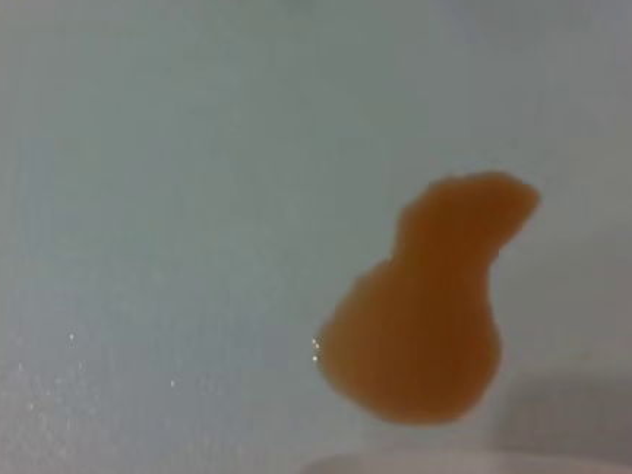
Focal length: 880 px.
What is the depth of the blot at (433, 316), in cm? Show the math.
Physical size ≈ 6.6 cm
Opposite edges: (369, 411), (524, 183)
Size in the image = √((524 - 369)² + (411 - 183)²) = 276 px
Distance = focal length × physical size / size in the image = 880 × 6.6 / 276 = 21.0 cm
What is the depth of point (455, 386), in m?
0.205
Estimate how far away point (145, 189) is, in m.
0.216
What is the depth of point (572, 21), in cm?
22.2
